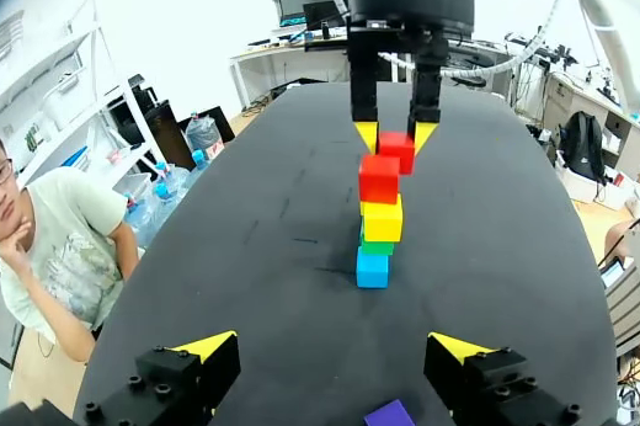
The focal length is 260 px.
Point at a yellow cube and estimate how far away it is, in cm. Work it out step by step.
Pixel: (383, 218)
Edge pixels: (364, 222), (403, 217)
Span in pixels = √((403 - 364)² + (222 - 217)²) = 39 px
Real span ≈ 3.2 cm
Distance = focal length × real span / span in pixels = 260 × 3.2 / 39 = 21.3 cm
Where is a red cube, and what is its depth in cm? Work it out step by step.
Pixel: (377, 169)
Edge pixels: (359, 177), (397, 179)
Span in pixels = √((397 - 359)² + (179 - 177)²) = 38 px
Real span ≈ 2.9 cm
Distance = focal length × real span / span in pixels = 260 × 2.9 / 38 = 19.8 cm
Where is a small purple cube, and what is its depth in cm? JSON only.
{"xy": [390, 424], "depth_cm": 15.3}
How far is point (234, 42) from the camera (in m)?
2.175
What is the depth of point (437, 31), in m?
0.126
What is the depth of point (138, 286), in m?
0.296
